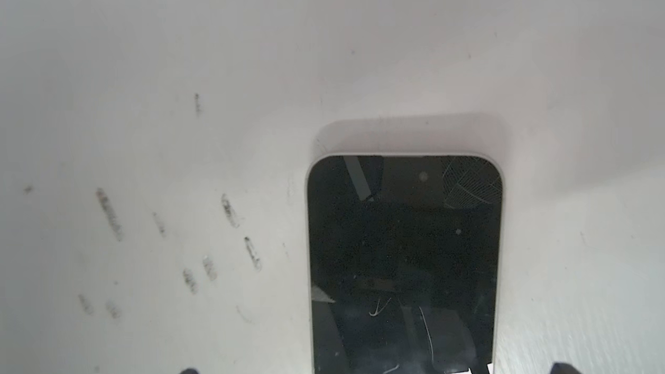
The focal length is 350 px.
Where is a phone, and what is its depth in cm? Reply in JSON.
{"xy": [403, 217], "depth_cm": 13.3}
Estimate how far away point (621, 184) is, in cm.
13.1
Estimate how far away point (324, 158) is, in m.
0.135
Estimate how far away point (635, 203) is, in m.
0.131
